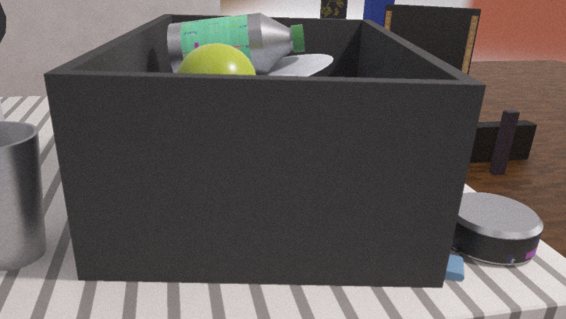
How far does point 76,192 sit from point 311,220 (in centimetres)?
18.0

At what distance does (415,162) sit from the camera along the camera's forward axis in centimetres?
34.4

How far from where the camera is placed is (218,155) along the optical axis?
1.109 ft

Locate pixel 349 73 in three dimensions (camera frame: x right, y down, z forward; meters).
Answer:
(0.100, -0.130, 0.709)

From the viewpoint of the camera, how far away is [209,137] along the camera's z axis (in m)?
0.332

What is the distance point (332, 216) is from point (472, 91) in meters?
0.133

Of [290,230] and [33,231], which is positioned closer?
[290,230]

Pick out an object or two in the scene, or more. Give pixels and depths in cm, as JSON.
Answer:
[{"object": "USB stick", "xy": [455, 267], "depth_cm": 40.4}, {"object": "bottle", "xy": [237, 34], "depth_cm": 51.0}, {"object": "can", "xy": [496, 230], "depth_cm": 41.1}]

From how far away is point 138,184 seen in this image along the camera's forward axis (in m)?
0.345

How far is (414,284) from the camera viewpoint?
38.7 centimetres

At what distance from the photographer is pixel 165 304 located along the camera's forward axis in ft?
1.165

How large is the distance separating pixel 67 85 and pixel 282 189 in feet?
0.547

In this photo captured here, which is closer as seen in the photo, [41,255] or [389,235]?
[389,235]

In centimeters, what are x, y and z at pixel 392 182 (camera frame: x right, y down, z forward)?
(8.1, 1.7, 35.0)

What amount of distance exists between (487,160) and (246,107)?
2675 mm

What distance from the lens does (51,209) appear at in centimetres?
48.3

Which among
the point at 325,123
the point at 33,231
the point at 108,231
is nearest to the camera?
the point at 325,123

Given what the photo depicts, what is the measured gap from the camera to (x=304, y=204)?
1.166 ft
